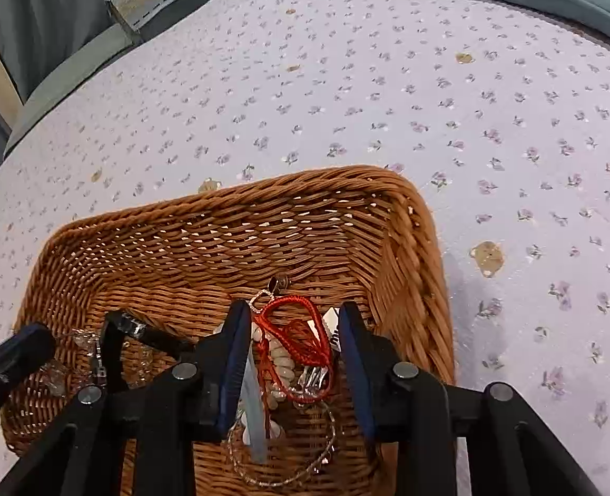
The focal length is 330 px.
**Nearer to camera: the point at [191, 172], or the point at [353, 4]?**
the point at [191, 172]

**What's the camera's distance to the point at [485, 260]? Round it.**
0.17 m

**Can you measure the point at [522, 325] to the point at [191, 172]? Round it.**
0.30 m

**Out of the point at [522, 325] and the point at [36, 255], which one is the farther away?**
the point at [36, 255]

**Give me the range from the camera to the point at [173, 235]. Round it.**
0.19 m

